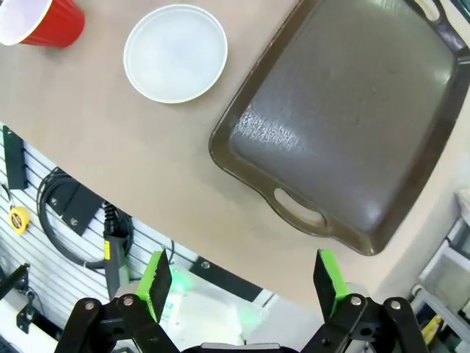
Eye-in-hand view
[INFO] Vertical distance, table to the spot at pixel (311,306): 0.0 inches
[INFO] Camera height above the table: 12.8 inches
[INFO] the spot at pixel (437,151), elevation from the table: 0.9 inches
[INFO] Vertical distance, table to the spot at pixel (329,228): 0.7 inches
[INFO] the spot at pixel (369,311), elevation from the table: 9.6 inches
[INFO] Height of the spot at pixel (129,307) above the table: 9.6 inches
